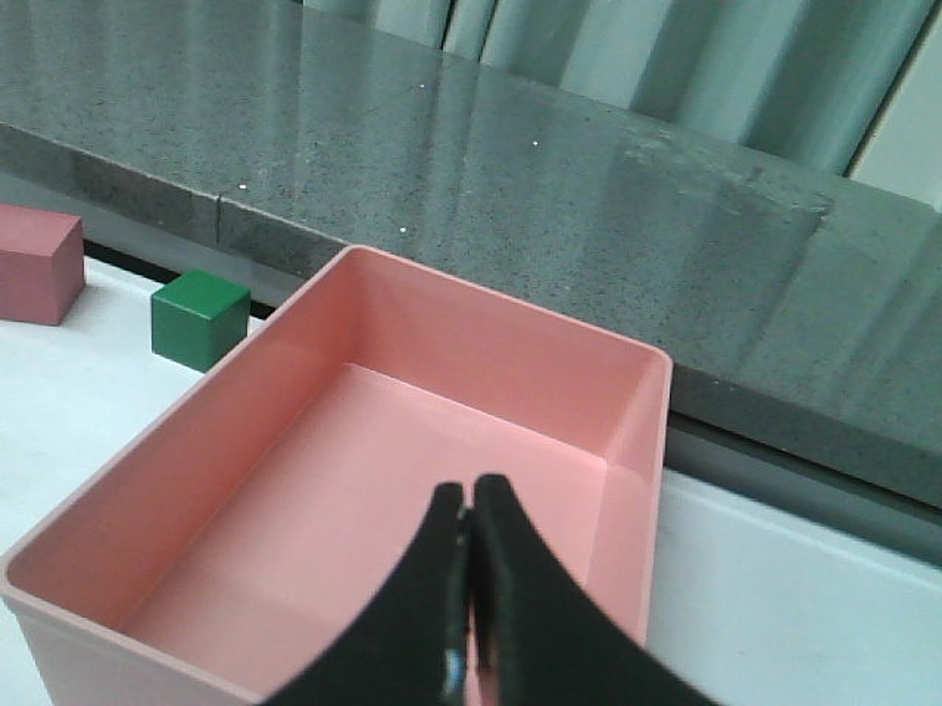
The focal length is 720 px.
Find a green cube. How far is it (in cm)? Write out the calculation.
Position in the image: (200, 309)
Edges: (180, 362), (213, 277)
Span in the image = sqrt((213 - 180)**2 + (362 - 277)**2) = 91 px
Real span ~ 6.6 cm
Distance = focal length * real span / span in the image = 720 * 6.6 / 91 = 52.2 cm
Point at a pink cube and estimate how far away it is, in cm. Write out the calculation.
Position in the image: (40, 241)
Edges: (42, 211), (42, 322)
Span in the image = 322 - 211 = 111 px
Real span ~ 8.3 cm
Distance = focal length * real span / span in the image = 720 * 8.3 / 111 = 53.8 cm
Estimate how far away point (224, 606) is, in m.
0.37
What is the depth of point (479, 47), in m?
1.08
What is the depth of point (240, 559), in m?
0.40
